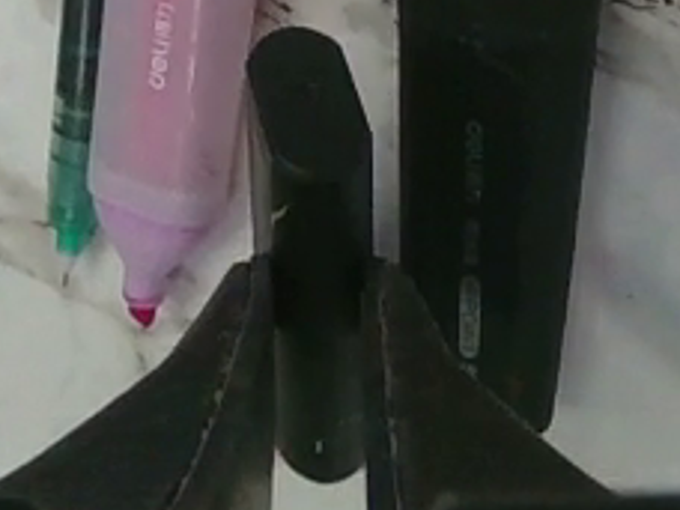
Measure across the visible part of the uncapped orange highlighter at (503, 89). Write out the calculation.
Actual size ≈ 2.6 cm
Opposite edges: (401, 89), (589, 89)
Apparent size = 589 - 401 = 188 px
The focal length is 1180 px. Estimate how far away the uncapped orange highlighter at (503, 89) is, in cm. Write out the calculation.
Distance from the camera = focal length × actual size / apparent size = 1180 × 2.6 / 188 = 16.3 cm
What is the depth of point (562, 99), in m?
0.153
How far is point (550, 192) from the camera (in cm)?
15.8
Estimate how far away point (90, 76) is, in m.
0.189
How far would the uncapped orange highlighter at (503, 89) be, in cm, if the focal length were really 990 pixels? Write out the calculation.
Distance from the camera = focal length × actual size / apparent size = 990 × 2.6 / 188 = 13.7 cm
